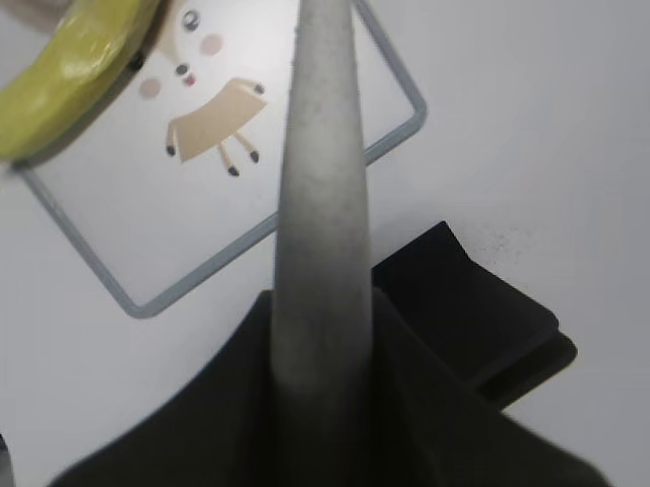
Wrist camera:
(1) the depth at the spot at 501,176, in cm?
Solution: The depth is 30.5 centimeters.
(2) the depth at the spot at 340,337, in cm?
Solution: The depth is 8.6 centimeters.
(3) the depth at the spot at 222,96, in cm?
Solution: The depth is 29.4 centimeters.
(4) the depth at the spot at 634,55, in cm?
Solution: The depth is 29.2 centimeters.
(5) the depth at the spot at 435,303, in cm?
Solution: The depth is 26.7 centimeters.
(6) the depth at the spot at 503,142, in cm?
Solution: The depth is 30.1 centimeters.
